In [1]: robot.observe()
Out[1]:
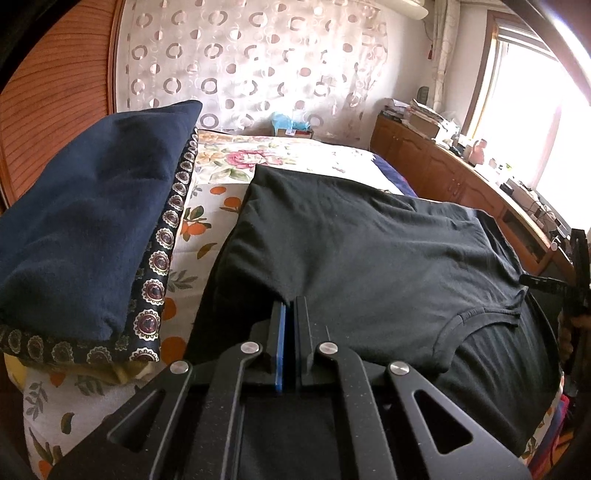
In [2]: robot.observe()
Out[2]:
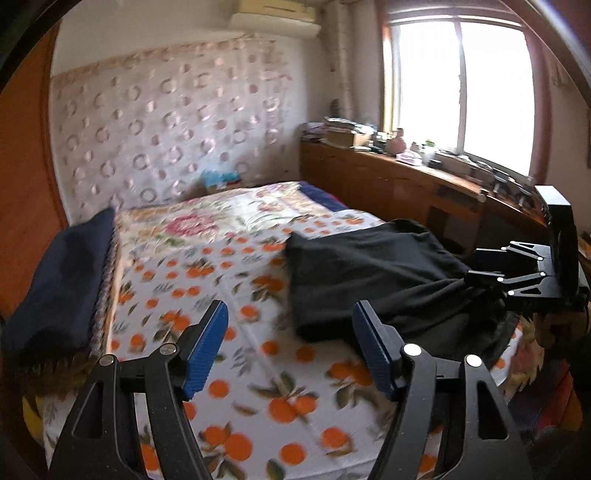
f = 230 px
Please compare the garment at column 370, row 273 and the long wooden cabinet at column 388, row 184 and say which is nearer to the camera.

The garment.

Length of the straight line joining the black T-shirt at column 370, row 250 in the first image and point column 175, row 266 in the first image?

Around 7.1 in.

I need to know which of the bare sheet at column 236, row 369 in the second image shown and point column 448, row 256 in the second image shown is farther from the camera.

Point column 448, row 256 in the second image shown.

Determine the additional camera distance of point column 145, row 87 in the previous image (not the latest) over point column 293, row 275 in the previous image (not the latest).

Around 38.9 in.

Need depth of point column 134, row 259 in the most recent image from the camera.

Around 30.9 in.

